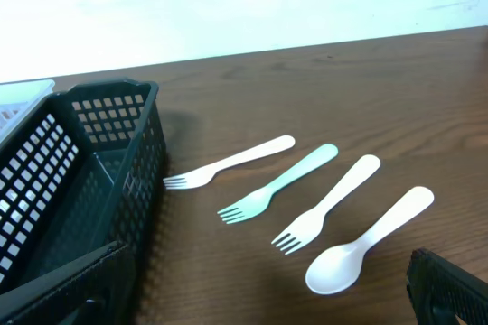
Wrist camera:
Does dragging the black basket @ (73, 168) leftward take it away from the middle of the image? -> Yes.
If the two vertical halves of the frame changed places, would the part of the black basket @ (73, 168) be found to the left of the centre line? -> No.
